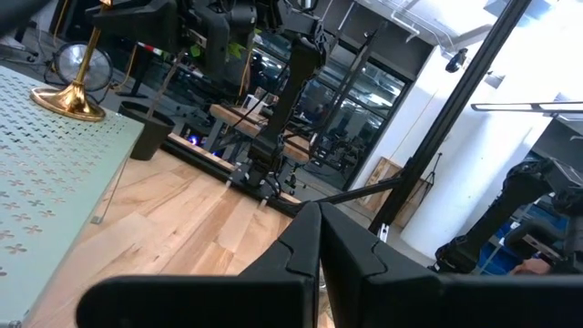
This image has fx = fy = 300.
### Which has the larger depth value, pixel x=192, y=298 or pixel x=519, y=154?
pixel x=519, y=154

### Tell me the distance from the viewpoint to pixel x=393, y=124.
14.8 ft

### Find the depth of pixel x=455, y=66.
14.5 ft

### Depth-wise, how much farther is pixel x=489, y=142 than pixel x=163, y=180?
11.3 ft

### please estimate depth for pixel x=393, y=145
14.8 ft

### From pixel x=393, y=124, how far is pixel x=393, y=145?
1.1 ft

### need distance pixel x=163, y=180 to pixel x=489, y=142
15.0 ft

